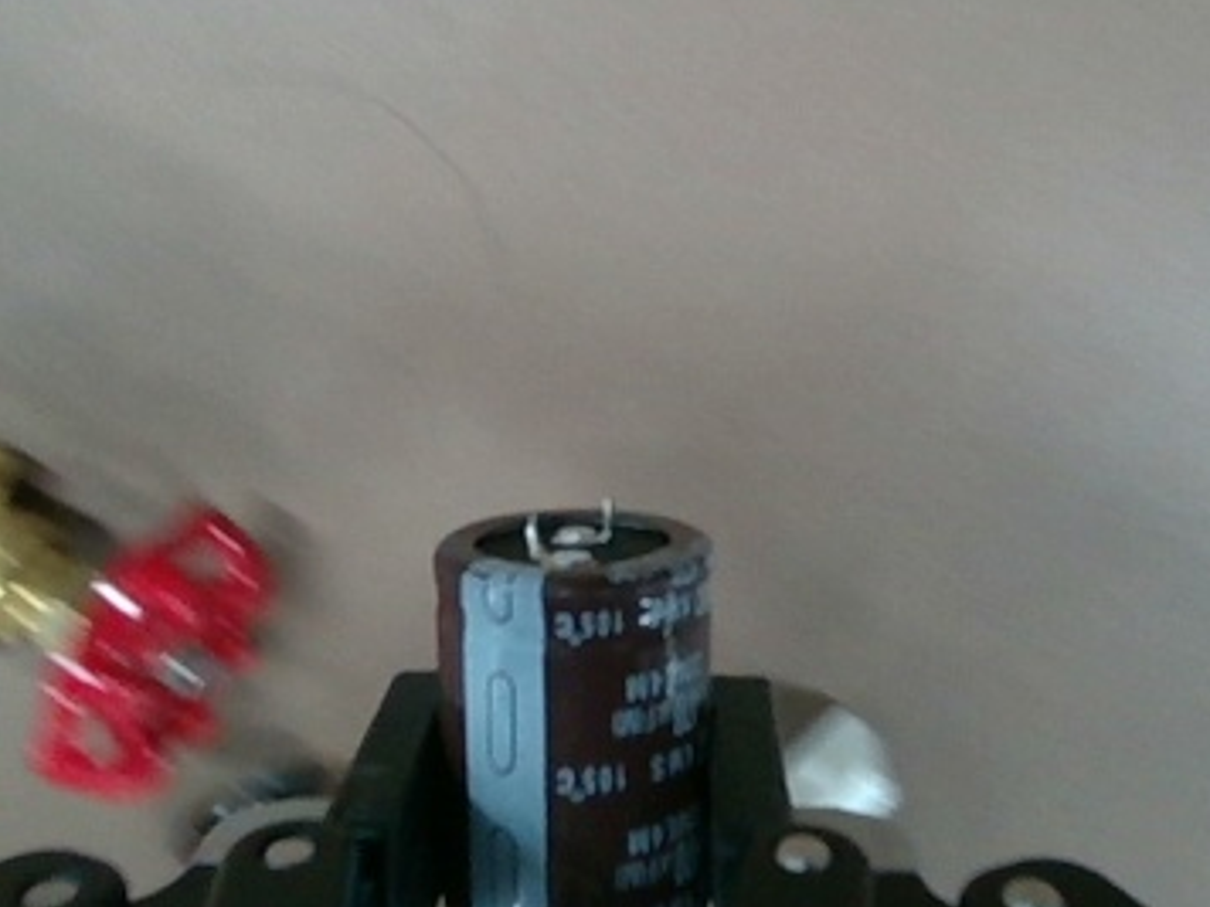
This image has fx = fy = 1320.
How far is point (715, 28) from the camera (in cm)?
24.1
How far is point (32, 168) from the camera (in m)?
0.24
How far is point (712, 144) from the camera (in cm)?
24.5
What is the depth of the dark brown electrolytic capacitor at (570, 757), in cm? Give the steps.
Physical span: about 2.7 cm
Opposite edges: (453, 757), (705, 757)
Span in the image = 705 - 453 = 252 px
Distance = focal length * physical span / span in the image = 1320 * 2.7 / 252 = 14.1 cm
